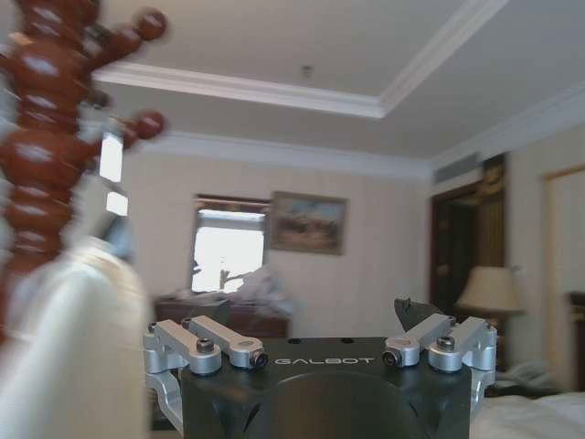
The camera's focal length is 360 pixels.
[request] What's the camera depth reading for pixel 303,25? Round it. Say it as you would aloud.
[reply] Seven feet
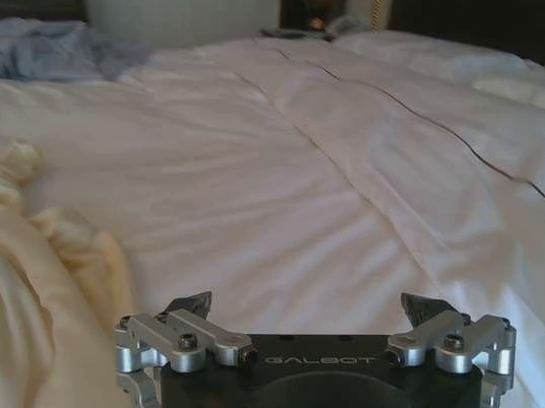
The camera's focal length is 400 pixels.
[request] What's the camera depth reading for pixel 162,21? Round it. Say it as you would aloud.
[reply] Eleven feet
